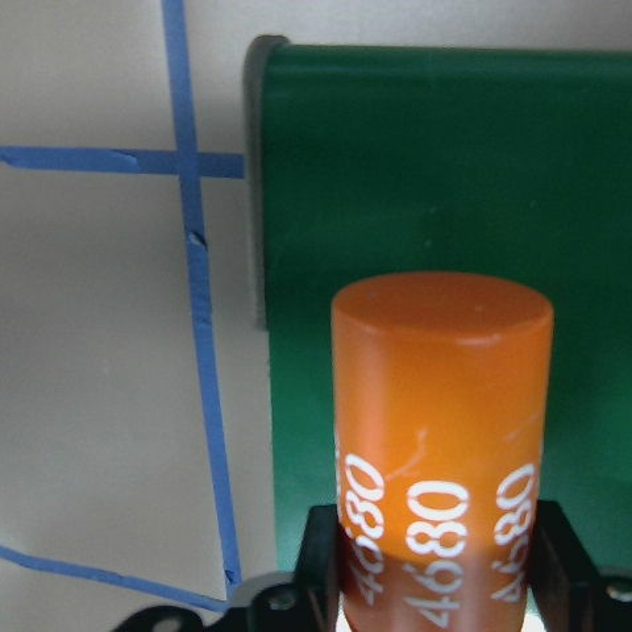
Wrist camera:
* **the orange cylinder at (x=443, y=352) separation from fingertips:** 2.8 in
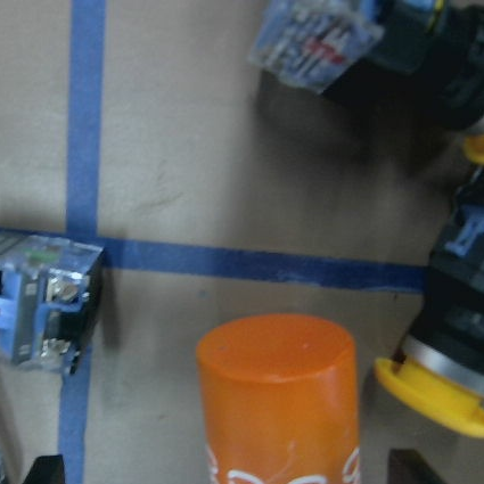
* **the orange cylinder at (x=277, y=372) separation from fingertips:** 1.6 in
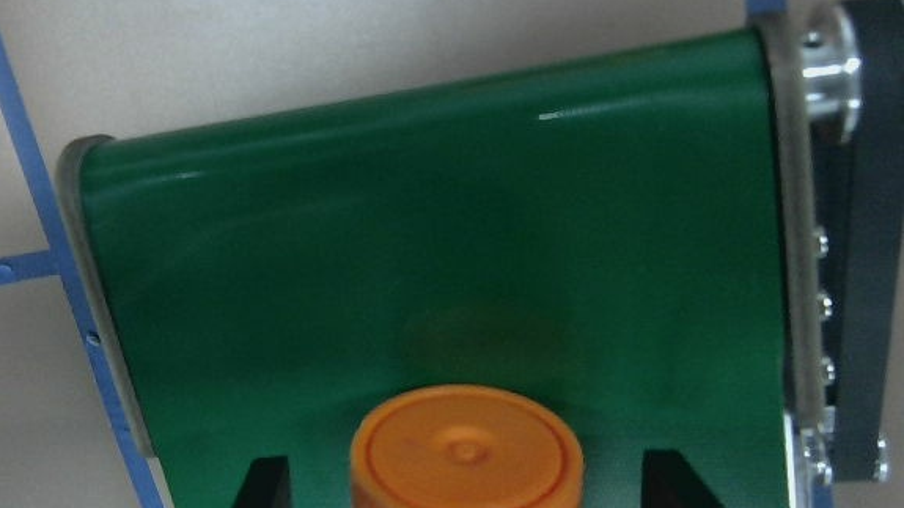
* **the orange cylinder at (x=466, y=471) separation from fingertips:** 0.8 in
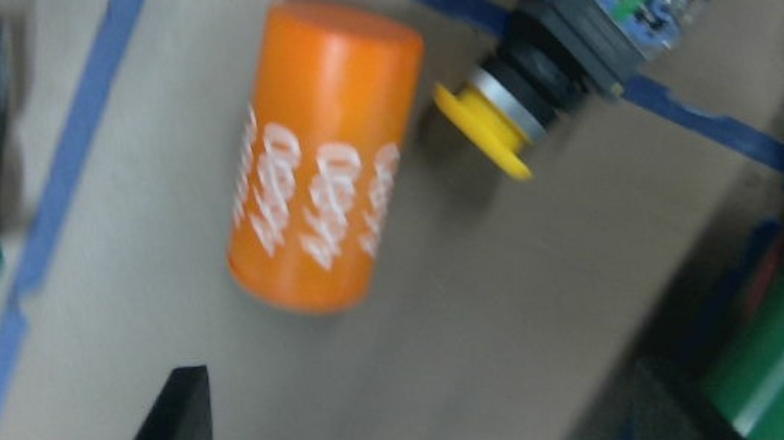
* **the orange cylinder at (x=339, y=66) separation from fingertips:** 3.1 in
